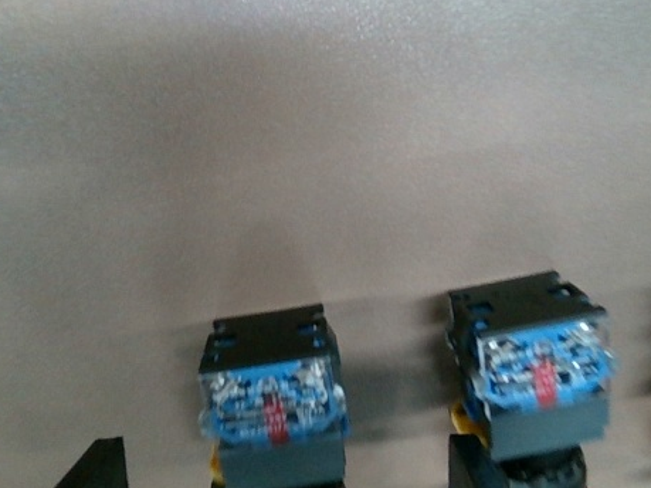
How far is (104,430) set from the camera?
0.16m

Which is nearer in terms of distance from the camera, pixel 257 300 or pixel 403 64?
pixel 403 64

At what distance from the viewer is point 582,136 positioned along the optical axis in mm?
142

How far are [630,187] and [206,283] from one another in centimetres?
11.8

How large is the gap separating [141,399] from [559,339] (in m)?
0.12

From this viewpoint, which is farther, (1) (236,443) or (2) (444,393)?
(2) (444,393)

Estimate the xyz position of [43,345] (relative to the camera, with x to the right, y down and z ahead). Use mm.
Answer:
(-79, 28, 153)

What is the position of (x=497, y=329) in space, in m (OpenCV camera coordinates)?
(0.042, 0.021, 0.134)

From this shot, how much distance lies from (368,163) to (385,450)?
93 mm

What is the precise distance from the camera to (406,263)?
15.2 centimetres

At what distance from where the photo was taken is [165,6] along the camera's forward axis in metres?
0.12

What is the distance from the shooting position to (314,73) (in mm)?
132

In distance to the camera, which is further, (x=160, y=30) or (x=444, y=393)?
(x=444, y=393)

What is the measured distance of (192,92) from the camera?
13.2cm

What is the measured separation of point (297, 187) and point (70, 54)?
0.06 m

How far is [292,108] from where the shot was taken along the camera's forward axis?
0.442ft

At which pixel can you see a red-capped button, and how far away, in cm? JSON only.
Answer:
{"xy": [541, 379], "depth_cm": 13.6}

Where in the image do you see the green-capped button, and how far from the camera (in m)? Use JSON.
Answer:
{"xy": [280, 422], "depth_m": 0.137}

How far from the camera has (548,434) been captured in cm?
14.1
